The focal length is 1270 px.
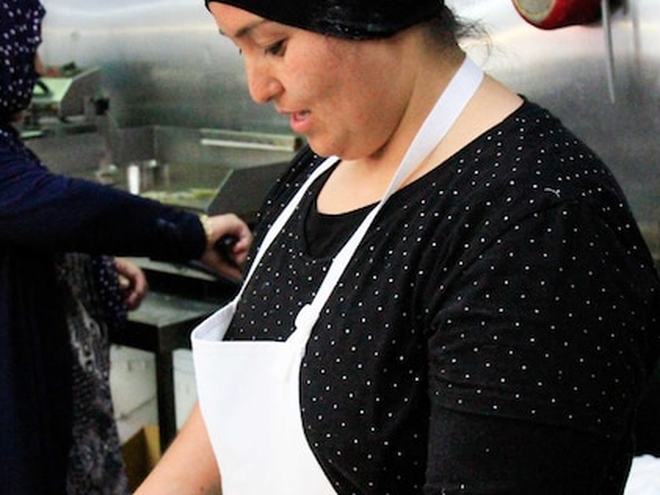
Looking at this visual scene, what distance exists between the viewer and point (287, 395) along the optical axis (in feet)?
4.16

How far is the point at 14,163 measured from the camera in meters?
2.39

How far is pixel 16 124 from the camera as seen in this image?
2741 mm

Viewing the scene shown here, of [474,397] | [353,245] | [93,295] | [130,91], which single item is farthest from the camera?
[130,91]

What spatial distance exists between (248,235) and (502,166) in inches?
62.1

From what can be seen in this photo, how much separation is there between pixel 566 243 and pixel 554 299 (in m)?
0.05

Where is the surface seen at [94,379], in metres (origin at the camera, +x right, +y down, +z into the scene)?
(-0.50, 0.28, 2.65)

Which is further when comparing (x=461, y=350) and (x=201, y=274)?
(x=201, y=274)

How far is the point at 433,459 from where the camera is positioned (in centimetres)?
110

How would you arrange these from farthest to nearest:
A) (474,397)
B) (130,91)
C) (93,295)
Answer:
(130,91) > (93,295) > (474,397)

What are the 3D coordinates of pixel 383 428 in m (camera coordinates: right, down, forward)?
(0.05, 0.17, 1.19)

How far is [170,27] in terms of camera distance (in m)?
3.94

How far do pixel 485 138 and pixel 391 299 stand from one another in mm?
178

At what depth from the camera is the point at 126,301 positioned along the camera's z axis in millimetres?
2829

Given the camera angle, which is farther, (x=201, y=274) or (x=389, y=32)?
(x=201, y=274)

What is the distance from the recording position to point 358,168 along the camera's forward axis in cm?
137

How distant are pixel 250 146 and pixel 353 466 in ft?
8.27

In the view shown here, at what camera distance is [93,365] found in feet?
8.68

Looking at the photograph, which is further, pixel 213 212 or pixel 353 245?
pixel 213 212

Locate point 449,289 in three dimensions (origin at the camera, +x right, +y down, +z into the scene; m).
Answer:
(0.11, 0.04, 1.13)

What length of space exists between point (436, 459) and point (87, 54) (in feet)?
10.9

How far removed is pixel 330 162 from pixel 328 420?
1.25ft

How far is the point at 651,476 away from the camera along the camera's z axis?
8.13 ft
